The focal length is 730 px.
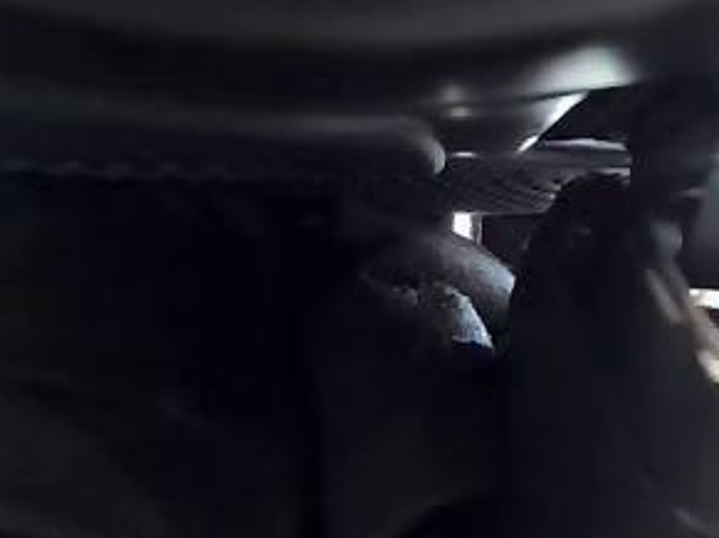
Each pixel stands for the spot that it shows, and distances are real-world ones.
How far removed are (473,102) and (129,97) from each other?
2.7 centimetres

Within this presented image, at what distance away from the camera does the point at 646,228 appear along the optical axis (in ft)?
0.188

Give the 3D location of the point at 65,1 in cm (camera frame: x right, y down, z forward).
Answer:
(-1.9, -1.7, 5.1)

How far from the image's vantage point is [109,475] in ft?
0.223

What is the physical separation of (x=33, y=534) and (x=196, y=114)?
4.0 cm

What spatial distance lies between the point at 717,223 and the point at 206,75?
40 mm

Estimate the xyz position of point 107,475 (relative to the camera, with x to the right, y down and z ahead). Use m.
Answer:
(-0.024, 0.020, 0.068)

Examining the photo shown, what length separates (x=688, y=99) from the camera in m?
0.057

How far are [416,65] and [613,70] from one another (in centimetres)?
1.4

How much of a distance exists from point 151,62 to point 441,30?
2.1cm

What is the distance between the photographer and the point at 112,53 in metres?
0.055

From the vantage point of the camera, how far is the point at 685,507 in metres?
0.051

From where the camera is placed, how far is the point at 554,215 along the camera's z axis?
0.068 metres

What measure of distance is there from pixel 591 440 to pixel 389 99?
0.031 m

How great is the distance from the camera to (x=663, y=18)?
0.167ft

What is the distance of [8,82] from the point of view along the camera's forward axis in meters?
0.059

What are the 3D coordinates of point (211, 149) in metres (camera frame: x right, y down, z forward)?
(-0.013, -0.010, 0.066)

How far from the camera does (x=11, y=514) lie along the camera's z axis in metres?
0.064
